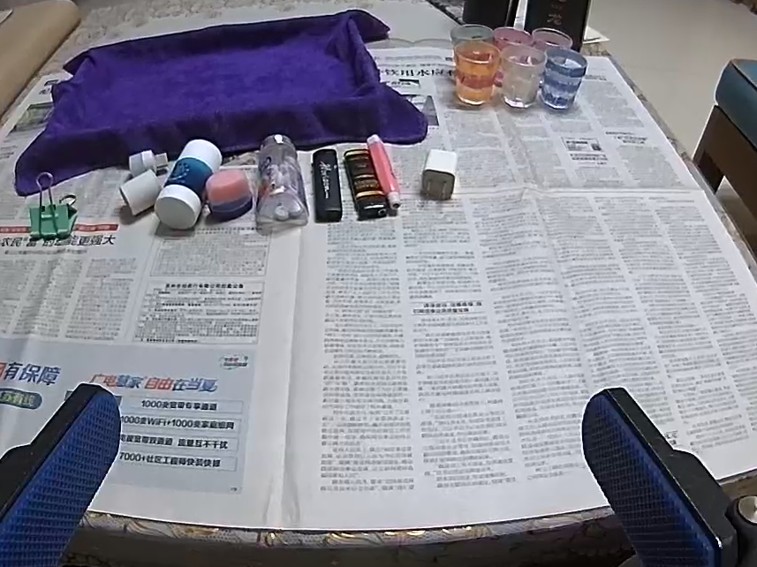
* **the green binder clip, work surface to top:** 19mm
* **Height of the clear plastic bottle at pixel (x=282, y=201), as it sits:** 33mm
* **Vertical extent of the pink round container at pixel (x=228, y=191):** 34mm
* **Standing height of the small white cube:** 24mm
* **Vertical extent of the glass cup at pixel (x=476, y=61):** 50mm
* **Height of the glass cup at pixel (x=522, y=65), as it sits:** 50mm
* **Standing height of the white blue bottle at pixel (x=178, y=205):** 35mm
